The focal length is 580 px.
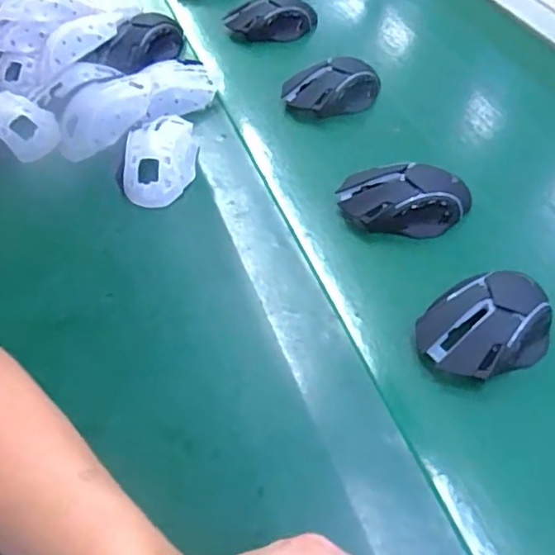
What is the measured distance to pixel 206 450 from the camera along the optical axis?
0.380 m

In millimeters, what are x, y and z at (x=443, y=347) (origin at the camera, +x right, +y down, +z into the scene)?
(118, 49, 407)

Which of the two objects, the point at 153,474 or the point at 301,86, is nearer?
the point at 153,474

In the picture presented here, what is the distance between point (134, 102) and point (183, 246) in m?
0.179

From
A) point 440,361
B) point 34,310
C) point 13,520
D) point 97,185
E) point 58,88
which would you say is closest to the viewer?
point 13,520

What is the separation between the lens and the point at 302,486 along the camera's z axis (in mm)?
364

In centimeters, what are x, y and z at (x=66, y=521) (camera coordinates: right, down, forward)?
(-10.3, 12.0, 28.2)

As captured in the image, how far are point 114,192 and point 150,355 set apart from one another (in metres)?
0.185

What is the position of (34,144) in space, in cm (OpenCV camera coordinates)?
(-23.6, -12.9, 55.8)

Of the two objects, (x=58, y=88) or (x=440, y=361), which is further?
(x=58, y=88)

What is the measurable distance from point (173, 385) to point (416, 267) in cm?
22.2

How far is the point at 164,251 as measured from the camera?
489 mm

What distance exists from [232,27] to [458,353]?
50.0cm

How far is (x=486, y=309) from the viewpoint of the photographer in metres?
0.409

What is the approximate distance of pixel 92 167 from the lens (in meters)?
0.557

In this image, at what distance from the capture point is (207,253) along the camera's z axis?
0.483 m

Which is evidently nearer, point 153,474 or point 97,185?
point 153,474

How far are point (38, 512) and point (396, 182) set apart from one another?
362mm

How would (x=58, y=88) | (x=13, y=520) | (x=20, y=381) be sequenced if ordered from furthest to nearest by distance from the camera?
(x=58, y=88)
(x=20, y=381)
(x=13, y=520)

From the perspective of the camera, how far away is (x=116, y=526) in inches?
11.04

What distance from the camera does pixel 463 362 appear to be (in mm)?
397

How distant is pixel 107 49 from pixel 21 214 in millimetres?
239

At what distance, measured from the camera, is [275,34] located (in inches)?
28.07
